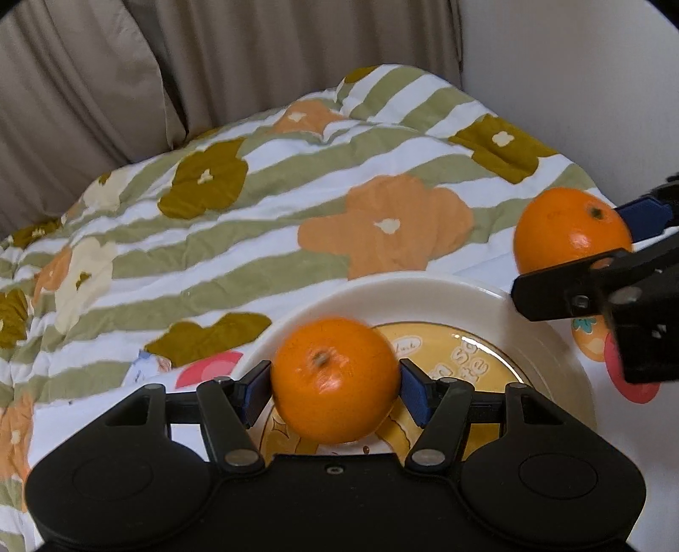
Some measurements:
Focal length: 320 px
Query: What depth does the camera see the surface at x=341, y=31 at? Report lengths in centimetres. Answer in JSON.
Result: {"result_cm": 79.0}
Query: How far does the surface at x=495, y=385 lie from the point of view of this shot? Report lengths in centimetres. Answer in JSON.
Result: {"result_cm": 15.5}
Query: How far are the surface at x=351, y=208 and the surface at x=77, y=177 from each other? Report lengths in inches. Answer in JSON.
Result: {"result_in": 43.1}
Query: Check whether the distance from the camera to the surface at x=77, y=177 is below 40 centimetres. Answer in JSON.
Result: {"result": false}
